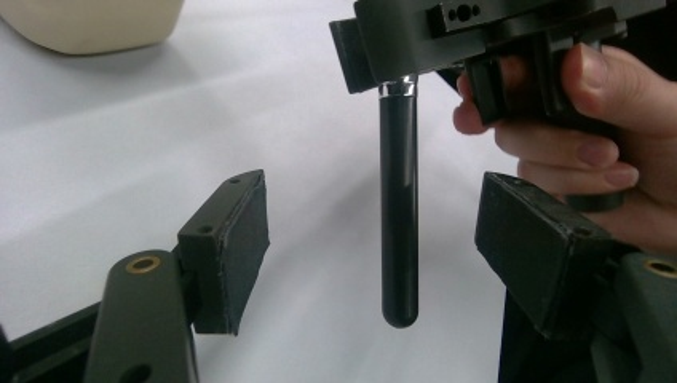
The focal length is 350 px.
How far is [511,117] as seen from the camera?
0.570 feet

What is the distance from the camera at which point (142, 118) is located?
175 mm

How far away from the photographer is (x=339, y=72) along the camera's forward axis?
317 mm

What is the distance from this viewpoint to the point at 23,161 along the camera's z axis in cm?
13.4

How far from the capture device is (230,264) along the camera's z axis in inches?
3.07

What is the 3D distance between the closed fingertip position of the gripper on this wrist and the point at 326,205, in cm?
10.1

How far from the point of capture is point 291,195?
20.1 centimetres

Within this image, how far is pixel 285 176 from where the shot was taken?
206 millimetres

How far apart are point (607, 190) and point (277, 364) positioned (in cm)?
16.9

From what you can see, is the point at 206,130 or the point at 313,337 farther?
the point at 206,130

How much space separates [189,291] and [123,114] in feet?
0.455

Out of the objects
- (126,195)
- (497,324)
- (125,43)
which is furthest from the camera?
(497,324)

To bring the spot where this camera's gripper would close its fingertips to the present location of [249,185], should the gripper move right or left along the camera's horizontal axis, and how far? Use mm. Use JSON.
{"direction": "left", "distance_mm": 35}

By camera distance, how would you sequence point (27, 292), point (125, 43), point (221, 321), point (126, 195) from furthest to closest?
point (125, 43), point (126, 195), point (27, 292), point (221, 321)

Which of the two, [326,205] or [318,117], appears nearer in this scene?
[326,205]

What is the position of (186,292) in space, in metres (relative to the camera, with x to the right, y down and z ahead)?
(-0.030, 0.020, 0.069)

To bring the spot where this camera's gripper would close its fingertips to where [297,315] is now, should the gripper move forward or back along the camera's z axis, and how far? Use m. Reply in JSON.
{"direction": "forward", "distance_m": 0.049}

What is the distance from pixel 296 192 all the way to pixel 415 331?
10.5cm

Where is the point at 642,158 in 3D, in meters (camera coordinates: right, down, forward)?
(0.138, -0.014, 0.155)

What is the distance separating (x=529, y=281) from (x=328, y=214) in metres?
0.136

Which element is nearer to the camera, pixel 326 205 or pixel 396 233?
pixel 396 233

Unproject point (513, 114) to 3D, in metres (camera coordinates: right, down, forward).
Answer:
(0.089, -0.039, 0.173)

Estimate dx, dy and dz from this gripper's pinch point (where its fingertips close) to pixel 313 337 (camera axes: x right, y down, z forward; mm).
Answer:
(-21, 61, 47)

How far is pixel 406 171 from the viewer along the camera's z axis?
0.086 meters

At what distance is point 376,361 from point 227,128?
0.151 m

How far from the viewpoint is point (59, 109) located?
154mm

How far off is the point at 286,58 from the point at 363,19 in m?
0.211
